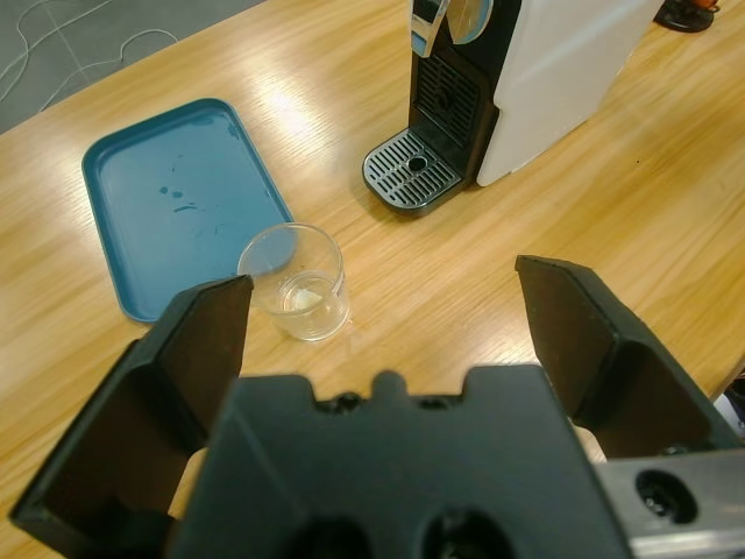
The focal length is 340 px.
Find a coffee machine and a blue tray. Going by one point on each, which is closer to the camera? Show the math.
Coffee machine: at (510, 72), depth ≈ 23.1 cm
Blue tray: at (182, 191), depth ≈ 35.9 cm
Depths: 23.1 < 35.9
Closer: coffee machine
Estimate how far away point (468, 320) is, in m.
0.311
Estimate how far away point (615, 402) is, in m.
0.079
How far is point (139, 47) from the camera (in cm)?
155.2
